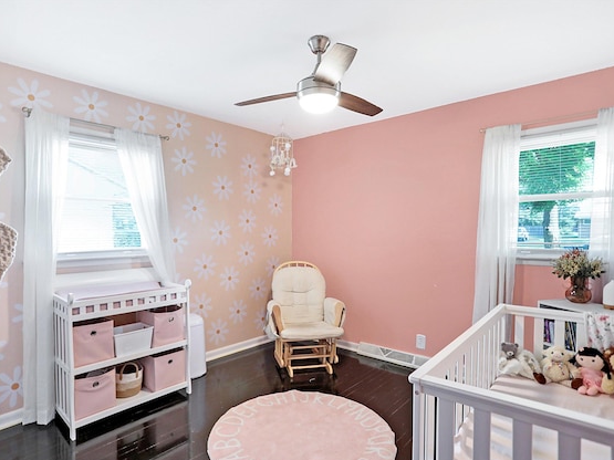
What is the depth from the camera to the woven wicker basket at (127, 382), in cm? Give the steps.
Opposite edges: (129, 361), (129, 397)
Real span parallel to the image plane ≈ 25.5 cm
Span in the image = 397 − 361 = 36 px
Focal length ≈ 370 px
Depth = focal length × real span ÷ span in the image = 370 × 25.5 ÷ 36 = 262.1 cm
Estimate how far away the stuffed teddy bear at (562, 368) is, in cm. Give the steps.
Opposite edges: (560, 346), (560, 383)
Real span parallel to the image plane ≈ 20.7 cm
Span in the image = 383 − 346 = 37 px
Depth = focal length × real span ÷ span in the image = 370 × 20.7 ÷ 37 = 207.0 cm
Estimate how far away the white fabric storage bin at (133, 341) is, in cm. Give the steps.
Opposite edges: (113, 337), (152, 337)
Real span parallel to the image plane ≈ 27.4 cm
Span in the image = 152 − 113 = 39 px
Depth = focal length × real span ÷ span in the image = 370 × 27.4 ÷ 39 = 259.9 cm
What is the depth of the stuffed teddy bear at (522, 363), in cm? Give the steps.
Opposite edges: (498, 371), (546, 381)
Real span parallel to the image plane ≈ 28.6 cm
Span in the image = √((546 − 498)² + (381 − 371)²) = 49 px
Depth = focal length × real span ÷ span in the image = 370 × 28.6 ÷ 49 = 216.0 cm
